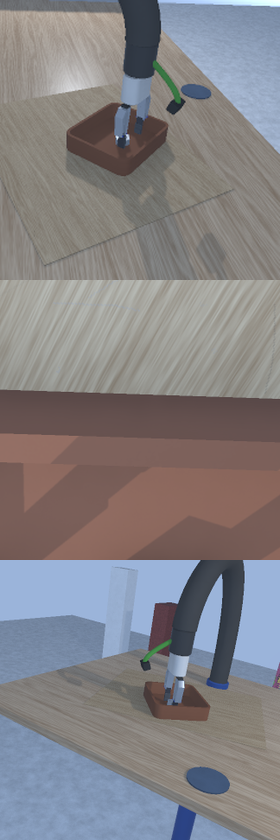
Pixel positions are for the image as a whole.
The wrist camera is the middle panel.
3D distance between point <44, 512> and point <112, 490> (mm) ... 25
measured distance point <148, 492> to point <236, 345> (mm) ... 55
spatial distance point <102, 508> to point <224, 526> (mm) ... 44
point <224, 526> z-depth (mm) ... 148
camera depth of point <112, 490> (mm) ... 138
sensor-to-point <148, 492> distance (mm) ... 140
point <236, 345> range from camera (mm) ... 133
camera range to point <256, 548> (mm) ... 152
